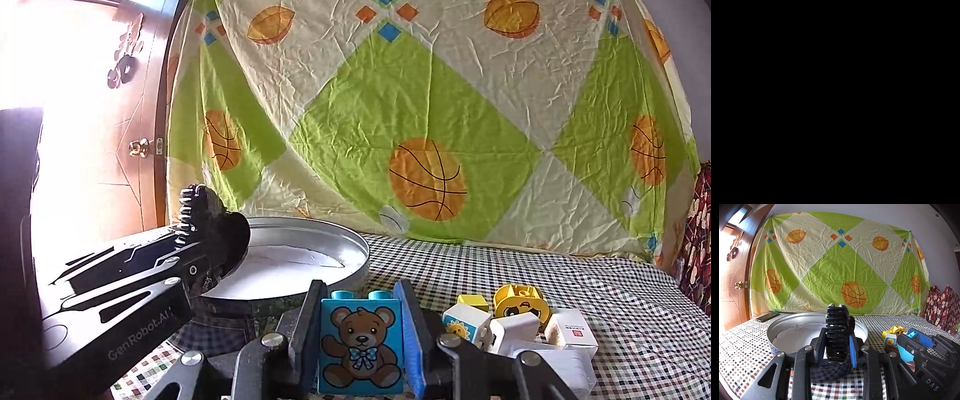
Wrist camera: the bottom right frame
Question: More than 1 centimetre wide: is that true of the black toothed gear at x=837, y=333? Yes or no?
Answer: Yes.

Question: How much is the distance from the black toothed gear at x=837, y=333 to the phone at x=766, y=316? I need it in cm. Answer in a sentence.
Answer: The segment joining the black toothed gear at x=837, y=333 and the phone at x=766, y=316 has a length of 50.9 centimetres.

